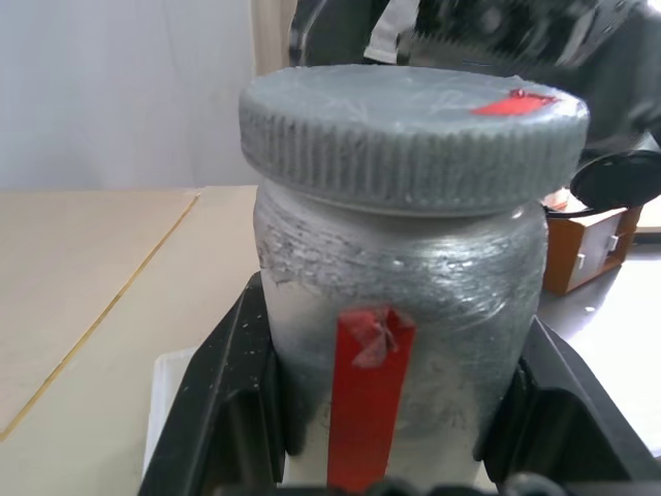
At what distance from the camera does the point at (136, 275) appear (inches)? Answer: It's 15.8 in away.
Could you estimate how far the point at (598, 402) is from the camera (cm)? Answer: Approximately 5.8 cm.
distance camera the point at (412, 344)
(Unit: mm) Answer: Approximately 55 mm.
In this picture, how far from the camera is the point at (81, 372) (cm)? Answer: The camera is 29.0 cm from the point at (81, 372).
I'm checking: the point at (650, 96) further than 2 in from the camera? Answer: Yes.
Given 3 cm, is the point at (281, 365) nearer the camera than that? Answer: No.
